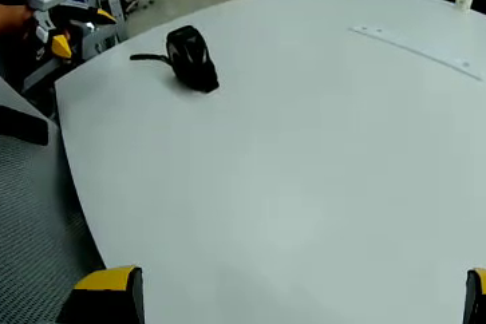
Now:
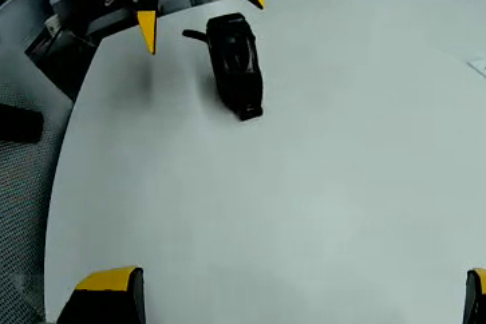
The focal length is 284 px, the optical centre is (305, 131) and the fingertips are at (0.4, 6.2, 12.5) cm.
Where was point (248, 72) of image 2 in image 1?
[204, 62]
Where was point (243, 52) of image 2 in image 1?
[201, 48]
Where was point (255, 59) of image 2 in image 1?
[206, 53]
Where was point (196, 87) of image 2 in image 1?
[161, 86]
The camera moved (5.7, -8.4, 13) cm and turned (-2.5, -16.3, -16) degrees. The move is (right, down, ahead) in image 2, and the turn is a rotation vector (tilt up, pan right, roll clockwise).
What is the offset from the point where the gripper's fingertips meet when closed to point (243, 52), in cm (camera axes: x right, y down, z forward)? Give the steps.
In image 1: (201, 48)
Lens distortion: too large to triangulate
Depth by eye ~ 26.7 cm
Right of the camera ~ -6.1 cm
Down from the camera ~ -7.8 cm
From the fingertips = (right, down, depth) - fingertips = (-6.1, -7.8, 26.7) - (0.4, 6.2, 12.5) = (-6.5, -14.0, 14.2) cm
Would closing now pinch that exact spot? no
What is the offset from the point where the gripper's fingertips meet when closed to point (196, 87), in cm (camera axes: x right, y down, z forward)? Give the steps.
In image 1: (161, 86)
Lens distortion: too large to triangulate
Depth by eye ~ 32.4 cm
Right of the camera ~ -13.3 cm
Down from the camera ~ -5.4 cm
From the fingertips = (right, down, depth) - fingertips = (-13.3, -5.4, 32.4) - (0.4, 6.2, 12.5) = (-13.7, -11.6, 19.9) cm
Would closing now pinch that exact spot? no
